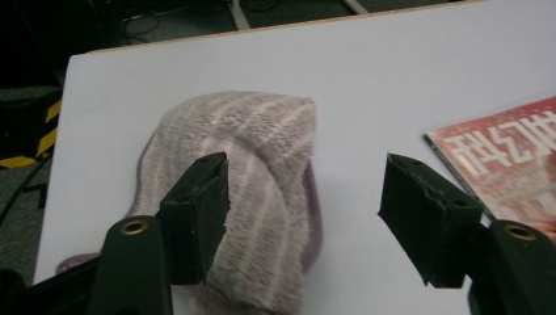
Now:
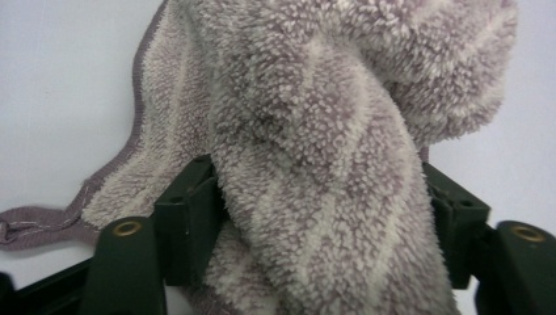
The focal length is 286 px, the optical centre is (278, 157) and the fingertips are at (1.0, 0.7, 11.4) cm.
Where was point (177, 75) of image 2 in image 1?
[158, 164]
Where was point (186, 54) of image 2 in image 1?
[163, 153]
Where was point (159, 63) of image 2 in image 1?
[150, 160]
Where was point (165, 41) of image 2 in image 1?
[154, 148]
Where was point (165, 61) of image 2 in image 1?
[153, 158]
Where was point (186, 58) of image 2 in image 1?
[163, 154]
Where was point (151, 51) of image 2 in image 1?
[147, 155]
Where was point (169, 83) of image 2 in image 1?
[154, 169]
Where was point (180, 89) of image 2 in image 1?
[159, 171]
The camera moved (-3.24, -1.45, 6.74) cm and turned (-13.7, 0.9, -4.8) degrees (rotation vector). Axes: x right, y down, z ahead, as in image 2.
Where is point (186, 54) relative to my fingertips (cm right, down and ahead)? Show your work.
In image 1: (163, 153)
Lens distortion: small, but the parallax is too slight for a reliable depth
Estimated depth ≈ 10.2 cm
Right of the camera = (x - centre x) · depth / focal length = (186 - 278) · 10.2 / 286 = -3.3 cm
Down from the camera = (y - centre y) · depth / focal length = (54 - 157) · 10.2 / 286 = -3.7 cm
From the fingertips = (right, down, depth) - fingertips = (-3.3, -3.7, 10.2) - (1.0, 0.7, 11.4) = (-4.3, -4.4, -1.2) cm
Between the fingers? no
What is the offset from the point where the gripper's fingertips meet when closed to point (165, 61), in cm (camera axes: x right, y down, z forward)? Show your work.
In image 1: (153, 158)
Lens distortion: small, but the parallax is too slight for a reliable depth
Estimated depth ≈ 10.8 cm
Right of the camera = (x - centre x) · depth / focal length = (165 - 278) · 10.8 / 286 = -4.3 cm
Down from the camera = (y - centre y) · depth / focal length = (61 - 157) · 10.8 / 286 = -3.6 cm
From the fingertips = (right, down, depth) - fingertips = (-4.3, -3.6, 10.8) - (1.0, 0.7, 11.4) = (-5.3, -4.3, -0.6) cm
Between the fingers? no
